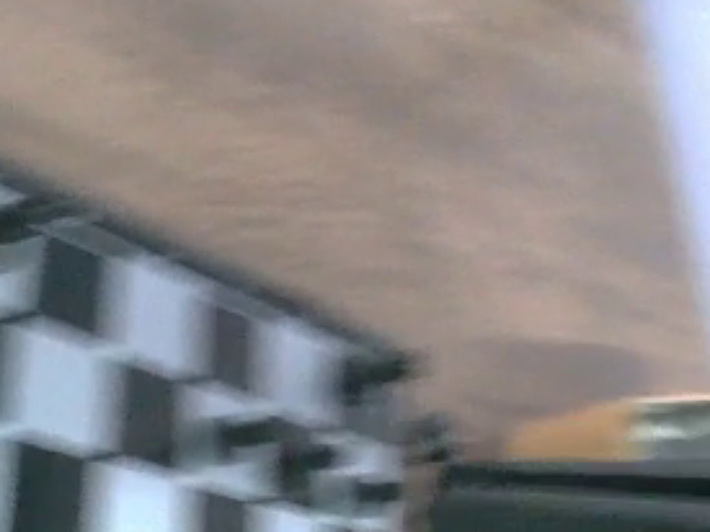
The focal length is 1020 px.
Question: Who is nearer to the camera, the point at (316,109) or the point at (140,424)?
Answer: The point at (140,424)

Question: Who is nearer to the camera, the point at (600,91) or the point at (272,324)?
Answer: The point at (272,324)

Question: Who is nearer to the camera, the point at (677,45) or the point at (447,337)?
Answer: The point at (447,337)

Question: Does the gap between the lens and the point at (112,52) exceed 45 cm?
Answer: No

